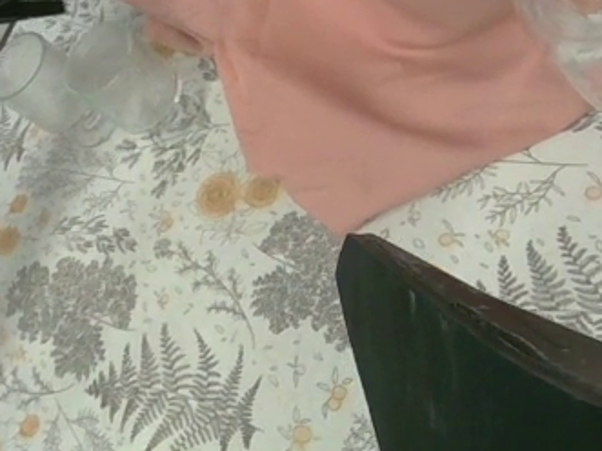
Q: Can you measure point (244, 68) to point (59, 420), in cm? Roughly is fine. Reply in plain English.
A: Going straight from point (244, 68) to point (59, 420) covers 32 cm.
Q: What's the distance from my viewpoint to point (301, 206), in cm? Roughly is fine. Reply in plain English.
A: Relative to the camera, point (301, 206) sits at a depth of 60 cm.
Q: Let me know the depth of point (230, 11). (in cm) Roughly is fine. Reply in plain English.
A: The depth of point (230, 11) is 57 cm.
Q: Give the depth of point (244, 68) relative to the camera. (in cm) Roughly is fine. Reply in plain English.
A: Seen from the camera, point (244, 68) lies at a depth of 56 cm.
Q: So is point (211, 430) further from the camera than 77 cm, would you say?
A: No
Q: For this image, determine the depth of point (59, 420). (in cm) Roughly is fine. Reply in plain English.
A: Measured from the camera, point (59, 420) is 63 cm away.
